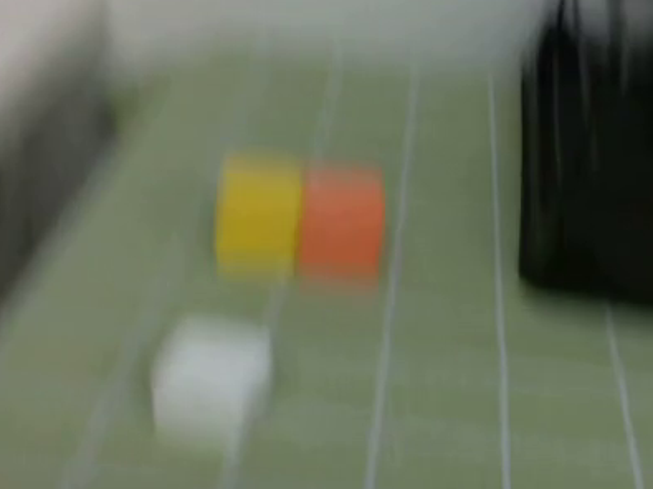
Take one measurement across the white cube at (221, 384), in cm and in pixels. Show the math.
True size ≈ 4.0 cm
Endpoints: (151, 369), (262, 394)
Apparent size = √((262 - 151)² + (394 - 369)²) = 114 px
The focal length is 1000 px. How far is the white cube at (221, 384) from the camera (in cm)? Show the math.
Distance from the camera = focal length × true size / apparent size = 1000 × 4.0 / 114 = 35.1 cm
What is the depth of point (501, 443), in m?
0.374
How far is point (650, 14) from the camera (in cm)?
65.8
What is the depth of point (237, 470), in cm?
34.9
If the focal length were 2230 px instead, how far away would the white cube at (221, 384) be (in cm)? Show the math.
Distance from the camera = focal length × true size / apparent size = 2230 × 4.0 / 114 = 78.2 cm
